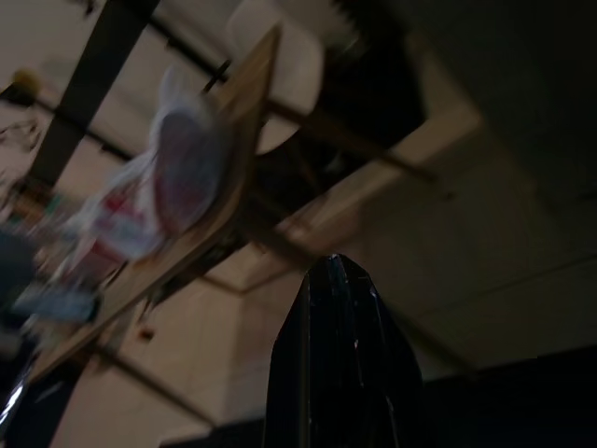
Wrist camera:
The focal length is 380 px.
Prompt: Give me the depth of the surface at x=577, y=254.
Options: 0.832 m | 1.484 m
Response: 0.832 m

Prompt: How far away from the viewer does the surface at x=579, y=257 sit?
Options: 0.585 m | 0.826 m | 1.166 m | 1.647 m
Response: 0.826 m

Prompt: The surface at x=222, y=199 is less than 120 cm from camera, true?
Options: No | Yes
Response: Yes

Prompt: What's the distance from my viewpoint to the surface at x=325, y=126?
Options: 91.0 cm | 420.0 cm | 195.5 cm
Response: 91.0 cm

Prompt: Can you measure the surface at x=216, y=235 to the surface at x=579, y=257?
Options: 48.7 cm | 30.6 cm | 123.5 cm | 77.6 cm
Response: 77.6 cm

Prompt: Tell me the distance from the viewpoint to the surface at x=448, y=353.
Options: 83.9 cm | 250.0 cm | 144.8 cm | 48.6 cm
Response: 83.9 cm

